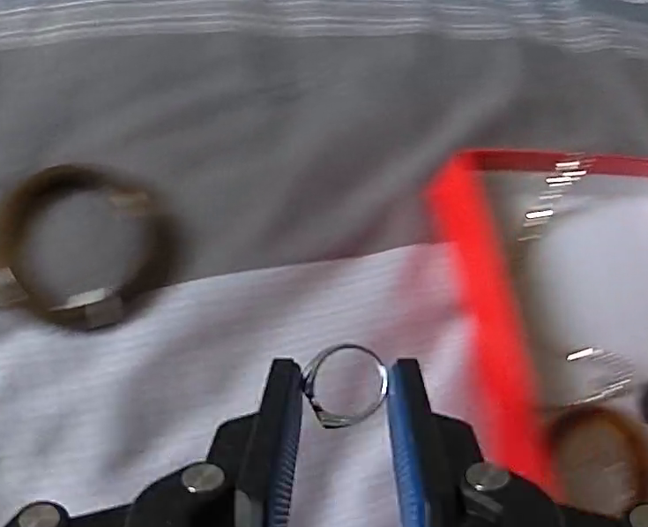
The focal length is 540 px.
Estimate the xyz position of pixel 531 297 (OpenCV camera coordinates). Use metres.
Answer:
(0.105, 0.018, 0.263)

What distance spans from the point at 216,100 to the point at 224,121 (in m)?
0.015

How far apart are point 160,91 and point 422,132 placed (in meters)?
0.146

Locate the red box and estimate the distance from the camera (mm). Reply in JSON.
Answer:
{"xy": [465, 257], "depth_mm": 247}

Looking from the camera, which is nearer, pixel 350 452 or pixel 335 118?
pixel 350 452

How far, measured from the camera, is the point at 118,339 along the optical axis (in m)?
0.200

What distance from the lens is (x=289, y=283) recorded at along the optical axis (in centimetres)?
23.2

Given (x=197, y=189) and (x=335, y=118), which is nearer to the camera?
(x=197, y=189)

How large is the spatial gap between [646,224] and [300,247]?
0.763ft

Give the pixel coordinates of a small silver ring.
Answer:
(346, 387)

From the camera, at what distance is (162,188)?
0.236 m

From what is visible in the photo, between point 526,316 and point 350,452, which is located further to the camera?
point 526,316

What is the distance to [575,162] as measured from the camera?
26.7 cm

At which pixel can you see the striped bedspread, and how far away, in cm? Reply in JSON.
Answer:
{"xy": [196, 63], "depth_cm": 27.7}

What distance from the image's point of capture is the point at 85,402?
0.607 ft

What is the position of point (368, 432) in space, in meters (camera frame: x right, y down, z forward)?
(0.017, 0.069, 0.212)

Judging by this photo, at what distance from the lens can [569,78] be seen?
36.4 centimetres

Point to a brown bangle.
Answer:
(83, 250)

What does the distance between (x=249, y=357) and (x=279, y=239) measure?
56 millimetres

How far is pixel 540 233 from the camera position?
0.924 ft

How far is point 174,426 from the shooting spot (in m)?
0.192
